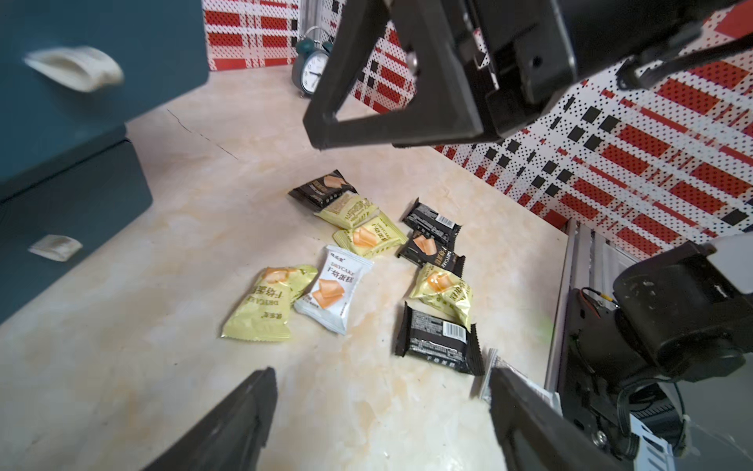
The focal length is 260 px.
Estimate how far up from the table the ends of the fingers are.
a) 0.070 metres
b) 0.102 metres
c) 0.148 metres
c) 0.148 metres
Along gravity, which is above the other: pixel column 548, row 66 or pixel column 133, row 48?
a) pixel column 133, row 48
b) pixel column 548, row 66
b) pixel column 548, row 66
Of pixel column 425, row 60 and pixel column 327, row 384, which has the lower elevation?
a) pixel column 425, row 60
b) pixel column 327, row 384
b) pixel column 327, row 384
